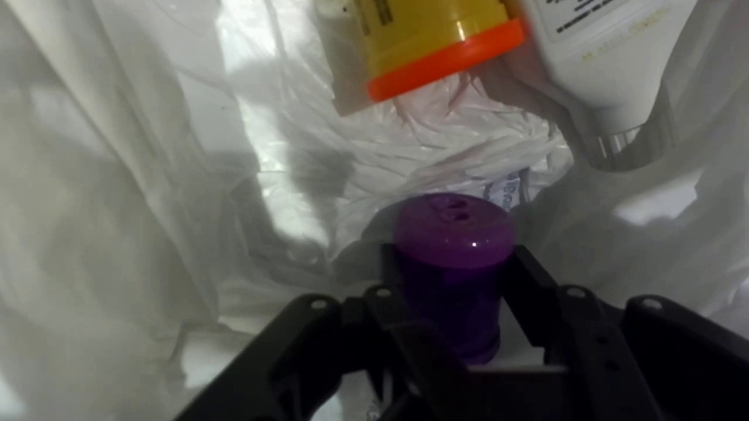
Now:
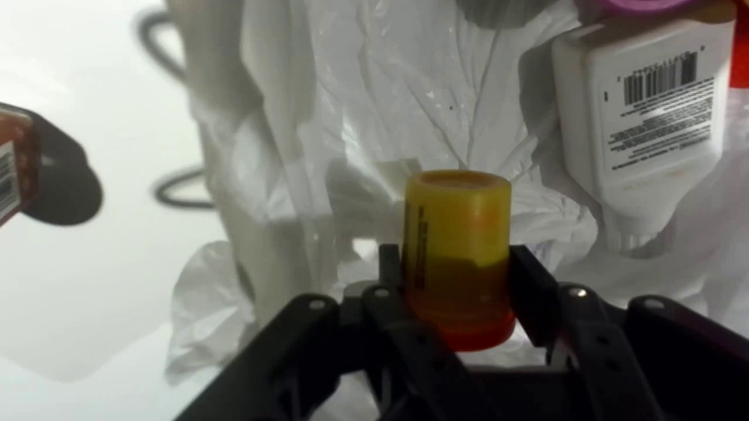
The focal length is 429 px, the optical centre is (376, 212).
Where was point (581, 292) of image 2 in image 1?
on the gripper
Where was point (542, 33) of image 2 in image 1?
out of view
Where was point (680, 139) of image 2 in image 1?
out of view
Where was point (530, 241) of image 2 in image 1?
[497, 176]
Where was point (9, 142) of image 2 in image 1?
out of view
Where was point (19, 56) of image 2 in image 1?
out of view
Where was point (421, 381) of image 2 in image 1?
on the gripper
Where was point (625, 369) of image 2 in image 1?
on the gripper
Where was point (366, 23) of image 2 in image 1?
out of view
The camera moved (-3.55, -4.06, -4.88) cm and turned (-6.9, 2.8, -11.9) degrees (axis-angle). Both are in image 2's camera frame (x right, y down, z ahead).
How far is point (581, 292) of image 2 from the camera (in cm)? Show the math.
In image 1: it moves with the camera, so can't triangulate
Depth by eye: about 12.6 cm
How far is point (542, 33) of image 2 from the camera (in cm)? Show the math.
In image 1: out of view, so can't triangulate
Depth by eye: about 17.4 cm
